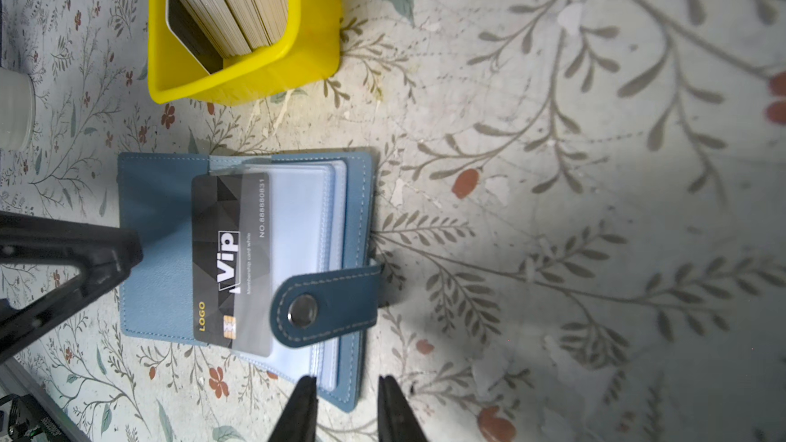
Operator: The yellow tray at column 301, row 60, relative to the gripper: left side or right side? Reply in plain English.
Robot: To reach the yellow tray at column 301, row 60, the hand has to go left.
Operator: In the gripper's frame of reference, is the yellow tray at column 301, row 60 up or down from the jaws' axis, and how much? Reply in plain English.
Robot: The up/down offset of the yellow tray at column 301, row 60 from the tool axis, in the gripper's frame, is 87 millimeters up.
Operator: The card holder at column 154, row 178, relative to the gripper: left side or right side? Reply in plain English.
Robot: To reach the card holder at column 154, row 178, the hand has to go left.
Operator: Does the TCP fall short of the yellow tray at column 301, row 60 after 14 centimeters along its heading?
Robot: nope
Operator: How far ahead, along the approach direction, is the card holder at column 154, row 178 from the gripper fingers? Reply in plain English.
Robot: The forward offset of the card holder at column 154, row 178 from the gripper's fingertips along the gripper's pointing direction is 85 millimeters.
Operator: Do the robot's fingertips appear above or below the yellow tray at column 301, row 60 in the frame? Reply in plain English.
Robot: In the frame, the robot's fingertips are below the yellow tray at column 301, row 60.
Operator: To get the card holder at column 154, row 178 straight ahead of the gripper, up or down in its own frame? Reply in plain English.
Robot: To aim directly at the card holder at column 154, row 178, the end effector must shift, in its own frame, up.
